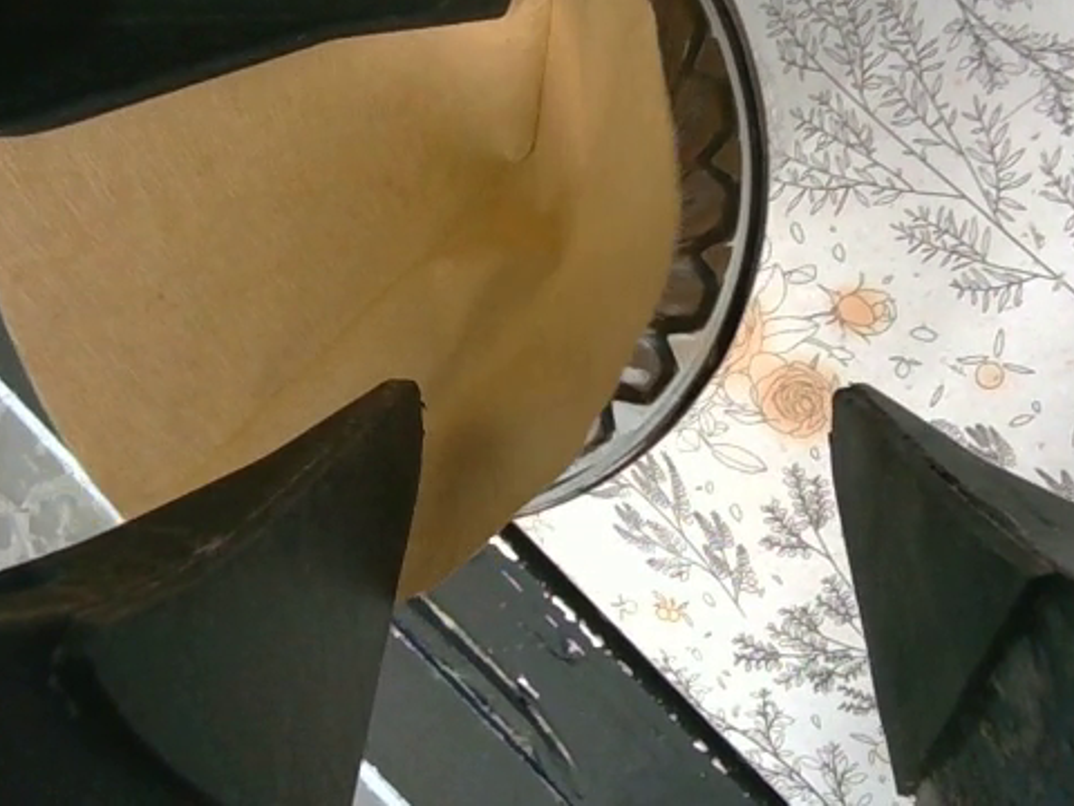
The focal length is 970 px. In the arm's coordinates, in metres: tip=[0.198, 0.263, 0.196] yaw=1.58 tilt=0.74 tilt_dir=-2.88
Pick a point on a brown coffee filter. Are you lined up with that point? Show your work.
Brown coffee filter: pixel (379, 211)
Spot straight below the gripper: (623, 398)
Error right in the picture ~ -0.043 m
Error up in the picture ~ 0.027 m
Picture right, in the arm's axes = (cos(yaw), sin(yaw)) = (cos(1.58), sin(1.58)) = (-0.009, 1.000)
Picture up, in the arm's axes = (-sin(yaw), cos(yaw)) = (-1.000, -0.009)
Move = error right * picture right + error up * picture up = -0.043 * (-0.009, 1.000) + 0.027 * (-1.000, -0.009) = (-0.027, -0.043) m
Goal = tip + move = (0.198, 0.263) + (-0.027, -0.043) = (0.171, 0.220) m
Length of the move = sqrt((-0.027)**2 + (-0.043)**2) = 0.051 m
Lined up (within 0.02 m)? 0.051 >= 0.02, so no
